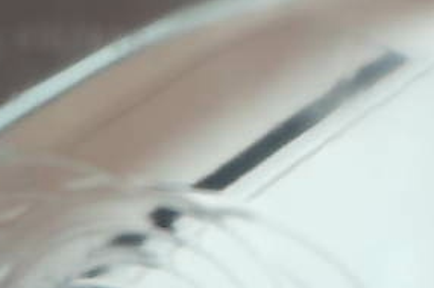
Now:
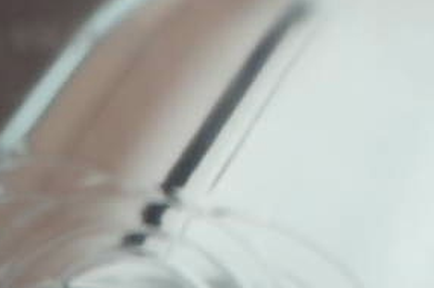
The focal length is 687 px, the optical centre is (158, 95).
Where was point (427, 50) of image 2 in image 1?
out of view
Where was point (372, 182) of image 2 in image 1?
[408, 240]
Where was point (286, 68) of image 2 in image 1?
[353, 123]
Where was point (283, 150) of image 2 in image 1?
[335, 187]
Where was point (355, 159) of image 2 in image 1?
[398, 218]
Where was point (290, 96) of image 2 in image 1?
[352, 147]
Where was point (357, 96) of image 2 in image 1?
[411, 170]
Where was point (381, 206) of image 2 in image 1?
[411, 261]
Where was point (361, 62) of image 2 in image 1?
[422, 145]
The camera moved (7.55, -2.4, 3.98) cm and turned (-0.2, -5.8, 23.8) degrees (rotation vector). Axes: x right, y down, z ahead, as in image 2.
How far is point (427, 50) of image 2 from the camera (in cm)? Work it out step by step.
Same point in image 1: out of view, so can't triangulate
Depth ≈ 26.3 cm
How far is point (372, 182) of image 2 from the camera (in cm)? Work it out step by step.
Same point in image 1: (408, 240)
Lens distortion: small
With the camera's turn undone = (408, 240) rotated by (0.2, 5.8, -23.8) degrees = (527, 111)
Disparity in x = 527 - 372 = 155 px
Pixels from centre = 527 - 158 = 369 px
Depth = (focal length * move right - pixels from centre * move ahead) / disparity = (687 * 7.55 - 369 * 3.98) / 155 = (5186.85 - 1468.62) / 155 = 3718.23 / 155 = 24.0 cm
